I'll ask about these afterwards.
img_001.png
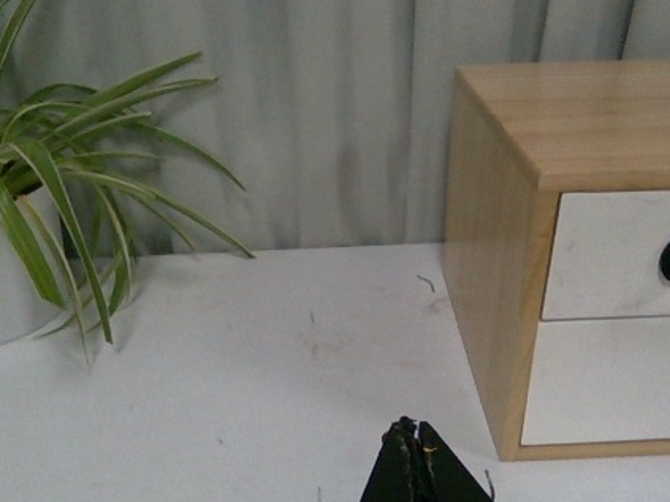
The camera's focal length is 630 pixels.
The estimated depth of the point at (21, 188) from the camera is 540 mm.
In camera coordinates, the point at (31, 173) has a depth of 540 mm.
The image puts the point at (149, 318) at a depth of 591 mm.
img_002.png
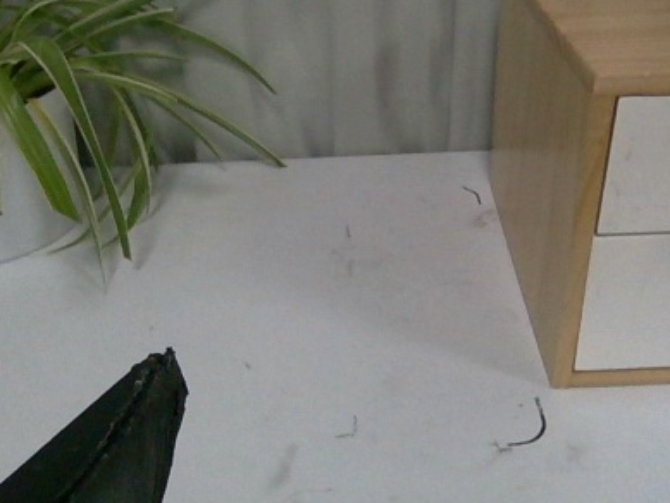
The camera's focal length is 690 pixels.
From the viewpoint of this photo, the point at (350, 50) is 630 mm away.
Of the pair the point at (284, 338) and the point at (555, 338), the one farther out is the point at (284, 338).
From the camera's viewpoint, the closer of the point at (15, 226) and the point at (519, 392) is the point at (519, 392).
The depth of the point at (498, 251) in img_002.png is 556 mm.
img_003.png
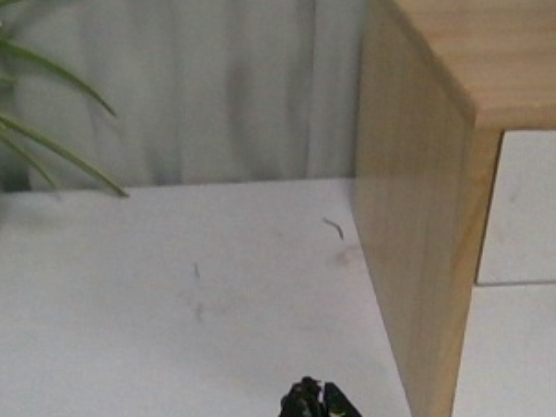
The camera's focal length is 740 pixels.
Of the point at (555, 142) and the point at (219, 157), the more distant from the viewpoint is the point at (219, 157).
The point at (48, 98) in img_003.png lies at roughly 616 mm from the camera.
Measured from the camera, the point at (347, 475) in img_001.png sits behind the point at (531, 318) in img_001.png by 55 mm.
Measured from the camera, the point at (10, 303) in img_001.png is 540 mm away.
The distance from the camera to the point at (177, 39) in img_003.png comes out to 604 mm.
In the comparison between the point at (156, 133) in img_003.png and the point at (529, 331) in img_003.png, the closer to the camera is the point at (529, 331) in img_003.png.
